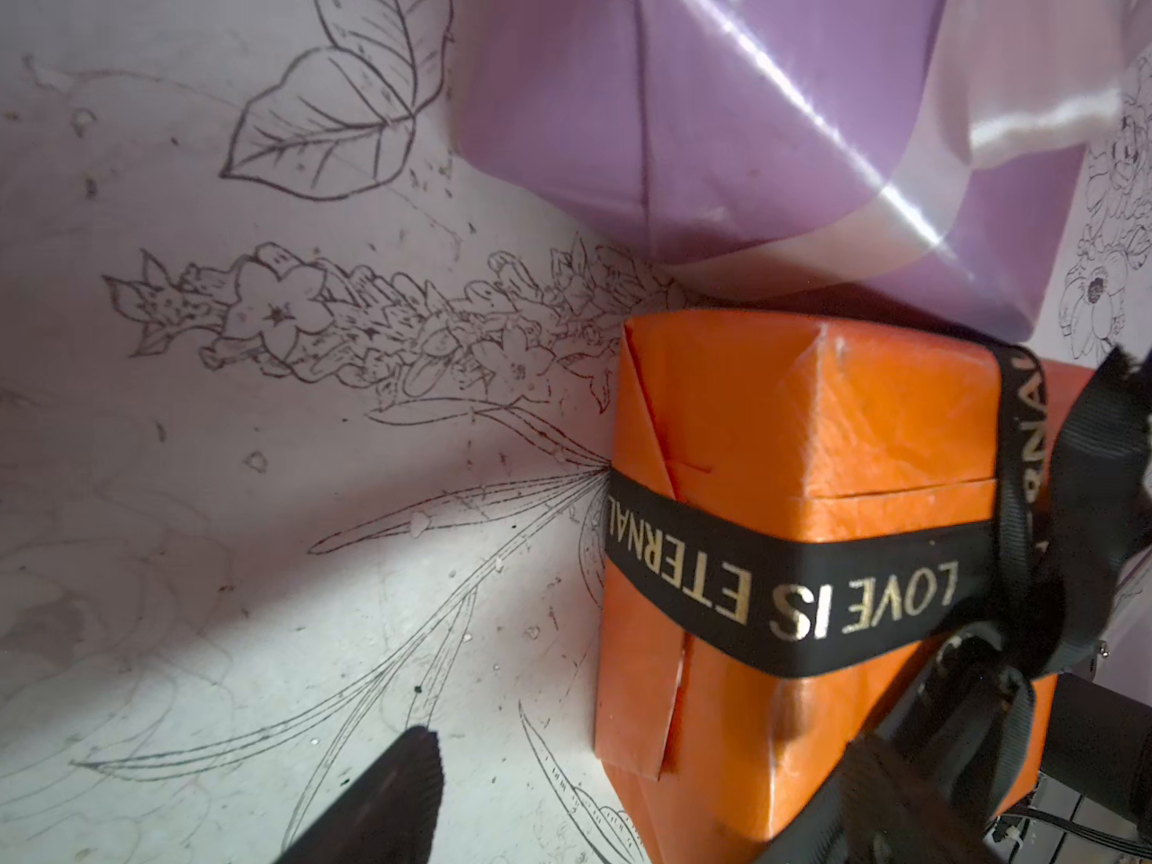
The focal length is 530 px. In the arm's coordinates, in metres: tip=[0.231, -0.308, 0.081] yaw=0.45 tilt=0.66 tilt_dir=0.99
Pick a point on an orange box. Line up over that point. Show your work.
Orange box: at (819, 429)
Where the gripper would land: (512, 616)
Gap right in the picture ≈ 0.033 m
Gap up in the picture ≈ 0.055 m
Picture right, in the arm's axes = (cos(yaw), sin(yaw)) = (cos(0.45), sin(0.45)) = (0.900, 0.435)
Picture up, in the arm's axes = (-sin(yaw), cos(yaw)) = (-0.435, 0.900)
Move = gap right × picture right + gap up × picture up = 0.033 × (0.900, 0.435) + 0.055 × (-0.435, 0.900) = (0.006, 0.064) m
Target = tip + move = (0.231, -0.308) + (0.006, 0.064) = (0.237, -0.244) m
Length of the move = √(0.006² + 0.064²) = 0.064 m
Already lined up (within 0.02 m)? 0.064 ≥ 0.02, so no
